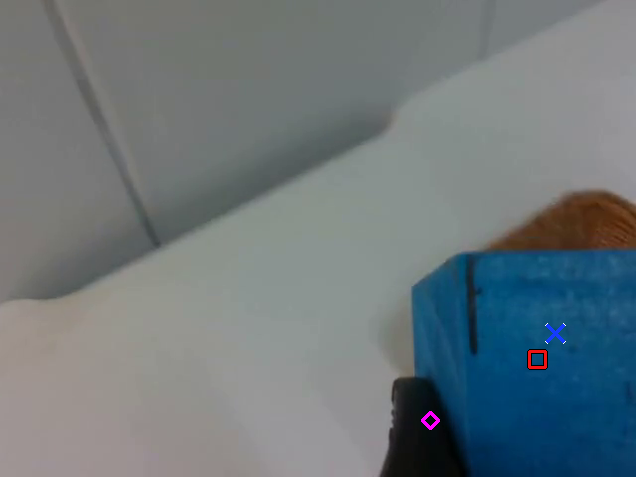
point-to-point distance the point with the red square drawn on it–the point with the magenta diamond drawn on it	2 cm
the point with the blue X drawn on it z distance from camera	9 cm
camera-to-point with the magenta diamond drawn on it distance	10 cm
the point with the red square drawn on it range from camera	9 cm
